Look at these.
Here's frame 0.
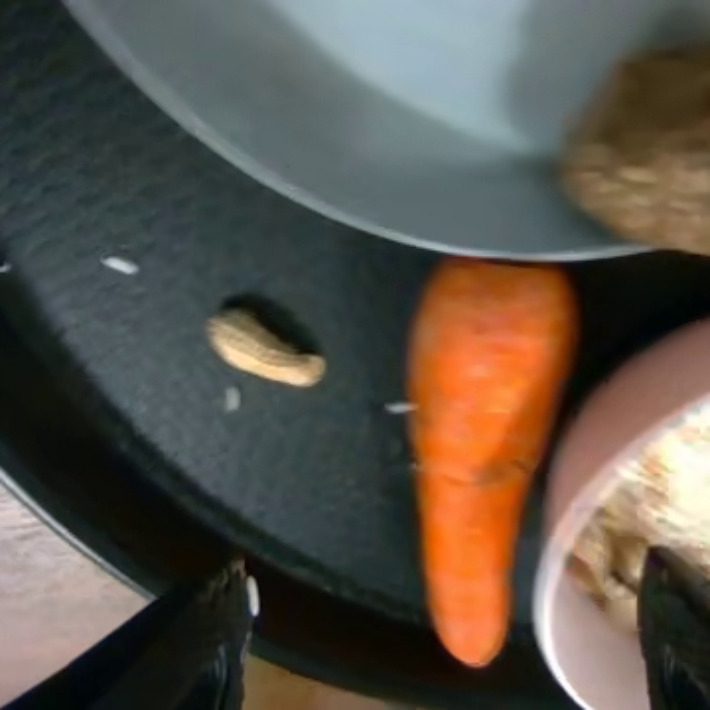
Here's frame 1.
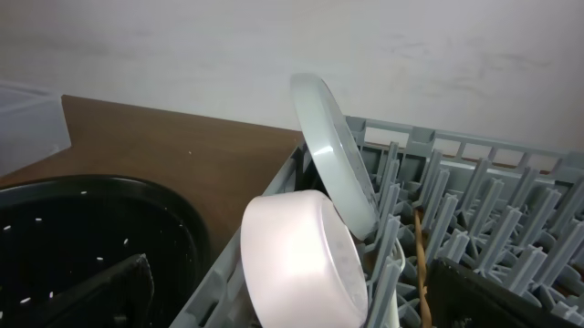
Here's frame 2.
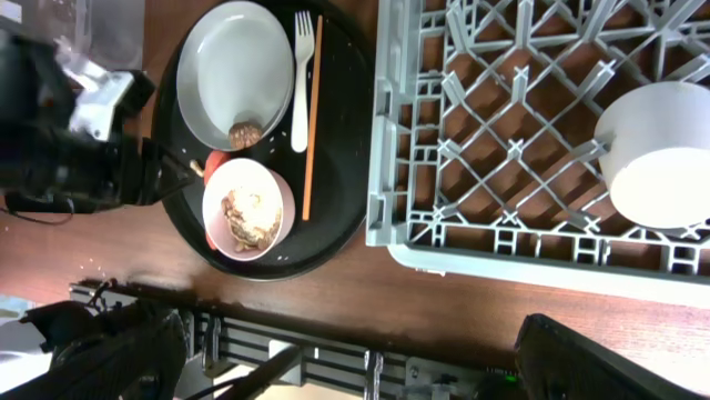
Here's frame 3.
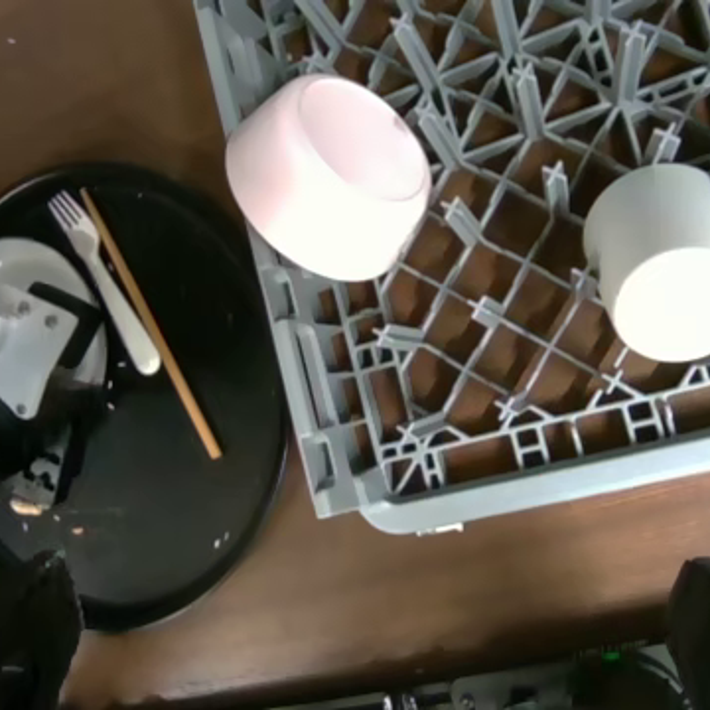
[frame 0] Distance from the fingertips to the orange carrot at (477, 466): 5 cm.
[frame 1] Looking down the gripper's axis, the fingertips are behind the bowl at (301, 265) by 6 cm.
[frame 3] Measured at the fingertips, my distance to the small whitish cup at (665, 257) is 23 cm.
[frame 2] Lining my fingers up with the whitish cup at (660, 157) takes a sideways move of 18 cm to the right.
